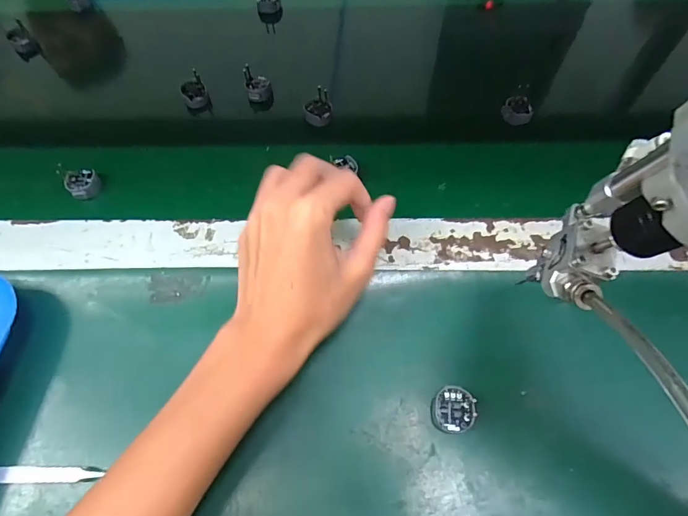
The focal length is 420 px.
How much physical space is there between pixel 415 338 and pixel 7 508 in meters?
0.283

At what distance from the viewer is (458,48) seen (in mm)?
698

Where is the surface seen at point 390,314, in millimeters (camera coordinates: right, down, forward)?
(35, 43, 316)

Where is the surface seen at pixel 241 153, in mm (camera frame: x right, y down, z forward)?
(-97, -99, 397)

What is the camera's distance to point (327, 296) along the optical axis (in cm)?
25.3

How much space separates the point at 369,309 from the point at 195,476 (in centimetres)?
15.6

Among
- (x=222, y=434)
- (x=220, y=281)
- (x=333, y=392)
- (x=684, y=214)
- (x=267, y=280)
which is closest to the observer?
(x=684, y=214)

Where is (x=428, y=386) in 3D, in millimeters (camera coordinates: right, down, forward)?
(60, 91, 299)

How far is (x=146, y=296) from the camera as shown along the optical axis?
31.5 centimetres

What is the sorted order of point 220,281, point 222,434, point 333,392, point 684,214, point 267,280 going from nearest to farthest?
point 684,214, point 222,434, point 267,280, point 333,392, point 220,281

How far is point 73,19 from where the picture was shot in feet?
3.191

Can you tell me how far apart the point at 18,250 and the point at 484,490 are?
1.280 ft

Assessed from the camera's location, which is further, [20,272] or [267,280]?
[20,272]

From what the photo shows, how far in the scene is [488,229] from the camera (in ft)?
1.134

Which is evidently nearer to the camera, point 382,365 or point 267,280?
point 267,280

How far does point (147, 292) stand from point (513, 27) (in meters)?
0.673

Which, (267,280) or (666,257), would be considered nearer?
(267,280)

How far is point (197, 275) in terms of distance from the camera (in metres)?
0.322

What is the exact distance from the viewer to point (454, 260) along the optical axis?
1.089 ft

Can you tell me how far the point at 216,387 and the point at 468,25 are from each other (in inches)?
26.53

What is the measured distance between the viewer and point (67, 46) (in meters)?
1.004

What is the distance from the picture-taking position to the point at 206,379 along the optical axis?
0.786ft

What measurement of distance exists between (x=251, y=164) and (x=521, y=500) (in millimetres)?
338
